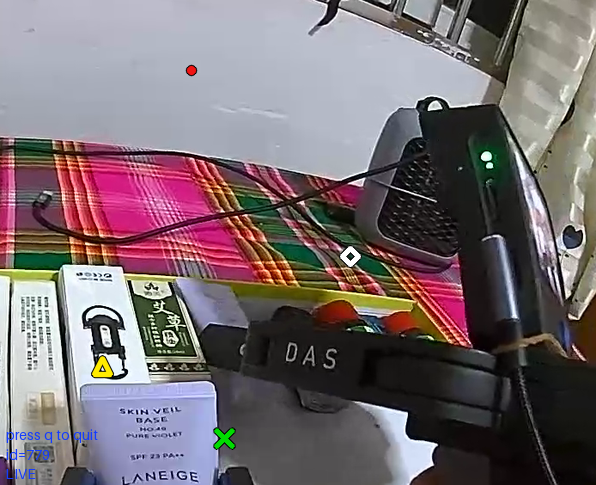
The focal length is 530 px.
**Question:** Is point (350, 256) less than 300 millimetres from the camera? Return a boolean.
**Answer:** false

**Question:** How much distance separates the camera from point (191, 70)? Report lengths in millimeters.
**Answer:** 682 millimetres

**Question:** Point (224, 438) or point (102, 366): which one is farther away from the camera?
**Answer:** point (224, 438)

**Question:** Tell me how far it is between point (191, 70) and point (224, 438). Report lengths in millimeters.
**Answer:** 562 millimetres

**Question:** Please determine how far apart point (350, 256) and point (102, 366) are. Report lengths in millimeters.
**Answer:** 310 millimetres

